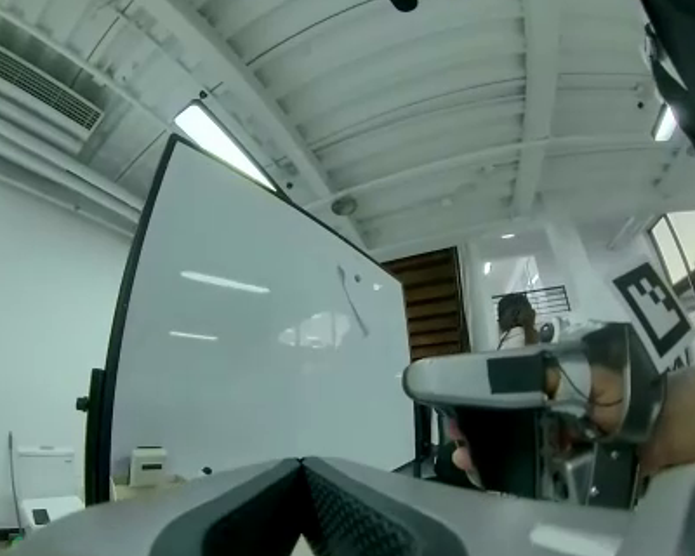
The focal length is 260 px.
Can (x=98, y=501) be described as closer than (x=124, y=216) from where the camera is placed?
Yes

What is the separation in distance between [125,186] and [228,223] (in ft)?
6.952

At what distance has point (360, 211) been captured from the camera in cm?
256.2

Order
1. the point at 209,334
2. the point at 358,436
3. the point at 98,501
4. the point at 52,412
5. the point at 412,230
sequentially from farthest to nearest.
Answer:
the point at 412,230, the point at 52,412, the point at 358,436, the point at 209,334, the point at 98,501

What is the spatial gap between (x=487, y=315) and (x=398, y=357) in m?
1.973

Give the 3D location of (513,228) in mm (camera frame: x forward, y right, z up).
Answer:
(2563, 1667, 525)

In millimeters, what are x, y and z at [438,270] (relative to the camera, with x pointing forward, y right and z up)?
(3143, 1073, 105)

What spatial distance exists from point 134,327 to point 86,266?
6.429 feet

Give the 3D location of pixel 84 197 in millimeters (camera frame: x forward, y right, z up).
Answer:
(1418, -1989, 746)

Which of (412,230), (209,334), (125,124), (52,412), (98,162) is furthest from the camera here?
(412,230)

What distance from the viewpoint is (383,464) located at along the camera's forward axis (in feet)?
2.759

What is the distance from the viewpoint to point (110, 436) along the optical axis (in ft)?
0.811

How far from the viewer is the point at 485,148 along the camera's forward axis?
1.993 meters

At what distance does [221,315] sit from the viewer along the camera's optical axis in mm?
505

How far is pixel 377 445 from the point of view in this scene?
84.3cm

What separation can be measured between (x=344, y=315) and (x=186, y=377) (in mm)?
569

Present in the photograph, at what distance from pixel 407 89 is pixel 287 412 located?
6.261ft

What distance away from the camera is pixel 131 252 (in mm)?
378

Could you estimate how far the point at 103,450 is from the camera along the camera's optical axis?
0.748ft

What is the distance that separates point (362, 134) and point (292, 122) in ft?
1.611

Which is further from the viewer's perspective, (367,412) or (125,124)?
(125,124)

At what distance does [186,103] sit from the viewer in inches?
54.27

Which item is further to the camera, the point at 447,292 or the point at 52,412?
the point at 447,292
